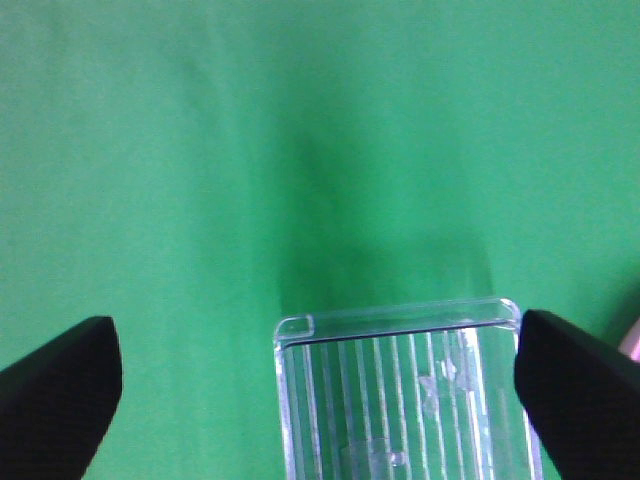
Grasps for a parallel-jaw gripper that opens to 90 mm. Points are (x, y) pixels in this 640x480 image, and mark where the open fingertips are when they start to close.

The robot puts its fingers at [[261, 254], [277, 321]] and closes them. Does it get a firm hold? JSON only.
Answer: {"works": false, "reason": "finger_hits_object"}

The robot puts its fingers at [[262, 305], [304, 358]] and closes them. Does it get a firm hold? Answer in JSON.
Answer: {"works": true}

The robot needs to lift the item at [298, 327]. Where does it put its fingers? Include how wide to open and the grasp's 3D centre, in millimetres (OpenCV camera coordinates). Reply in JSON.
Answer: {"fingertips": [[293, 355], [294, 292]], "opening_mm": 37, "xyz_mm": [-14, 63, 294]}

